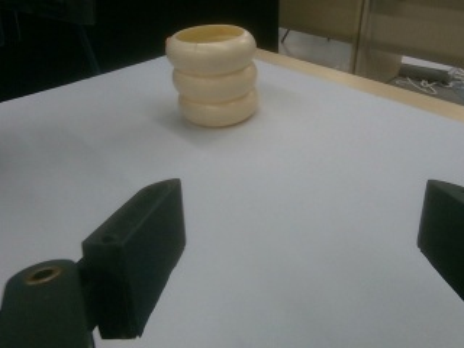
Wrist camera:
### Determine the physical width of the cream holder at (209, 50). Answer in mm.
96

